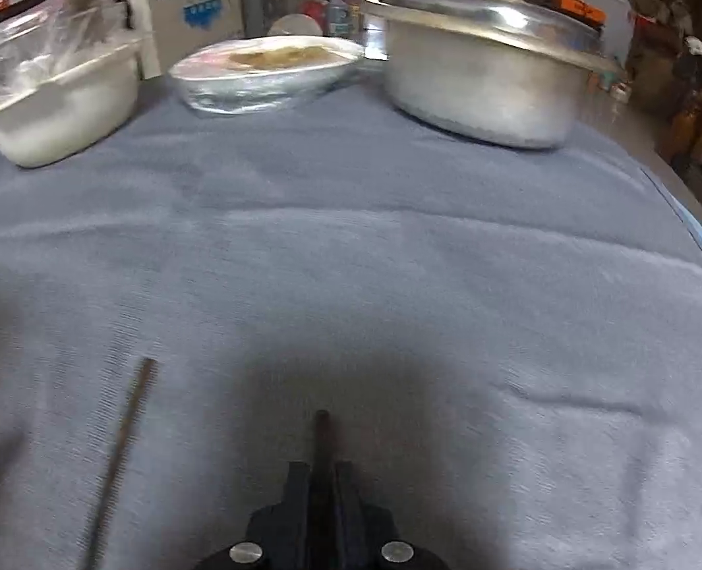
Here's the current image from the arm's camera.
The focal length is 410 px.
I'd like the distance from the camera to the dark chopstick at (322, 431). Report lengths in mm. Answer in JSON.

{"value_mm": 125}

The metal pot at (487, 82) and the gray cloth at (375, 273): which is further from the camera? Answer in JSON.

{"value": "metal pot"}

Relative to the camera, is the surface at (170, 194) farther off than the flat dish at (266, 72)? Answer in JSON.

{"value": false}

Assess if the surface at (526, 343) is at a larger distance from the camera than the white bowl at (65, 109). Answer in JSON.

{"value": false}

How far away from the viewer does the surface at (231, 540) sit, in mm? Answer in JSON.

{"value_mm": 98}

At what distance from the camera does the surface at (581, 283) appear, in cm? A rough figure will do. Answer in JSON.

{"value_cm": 19}

